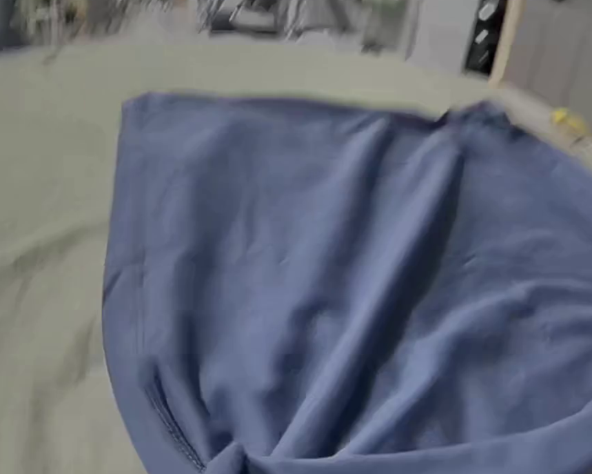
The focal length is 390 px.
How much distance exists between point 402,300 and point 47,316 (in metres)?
0.170

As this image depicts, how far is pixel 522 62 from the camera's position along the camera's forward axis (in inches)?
44.82

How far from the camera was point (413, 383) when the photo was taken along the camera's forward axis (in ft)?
0.489

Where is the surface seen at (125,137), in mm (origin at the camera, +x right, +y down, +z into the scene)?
(-137, -87, 300)

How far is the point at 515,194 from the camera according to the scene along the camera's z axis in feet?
1.177

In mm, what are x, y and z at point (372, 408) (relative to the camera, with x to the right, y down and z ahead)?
(31, 63, 138)

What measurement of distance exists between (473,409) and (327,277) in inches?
3.64

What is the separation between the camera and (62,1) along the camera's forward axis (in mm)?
4565

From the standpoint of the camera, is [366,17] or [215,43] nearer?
[215,43]

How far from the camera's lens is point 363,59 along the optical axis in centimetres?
91.9

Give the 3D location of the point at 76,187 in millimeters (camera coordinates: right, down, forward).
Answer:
(-145, -39, 238)

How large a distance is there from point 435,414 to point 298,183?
0.181 meters

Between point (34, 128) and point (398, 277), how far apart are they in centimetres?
35.3

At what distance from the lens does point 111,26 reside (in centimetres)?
512.1

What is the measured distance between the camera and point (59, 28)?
14.506 feet

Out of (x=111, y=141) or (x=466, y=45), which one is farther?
(x=466, y=45)

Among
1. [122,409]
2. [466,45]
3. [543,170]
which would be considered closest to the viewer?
[122,409]

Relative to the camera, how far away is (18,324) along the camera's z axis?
14.0cm

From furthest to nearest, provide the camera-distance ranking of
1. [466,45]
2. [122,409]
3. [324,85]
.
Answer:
[466,45]
[324,85]
[122,409]

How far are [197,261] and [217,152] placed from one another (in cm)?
12.7

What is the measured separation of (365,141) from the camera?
36.5 centimetres

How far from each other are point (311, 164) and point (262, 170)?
4.4 centimetres

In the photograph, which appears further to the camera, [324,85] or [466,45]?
[466,45]
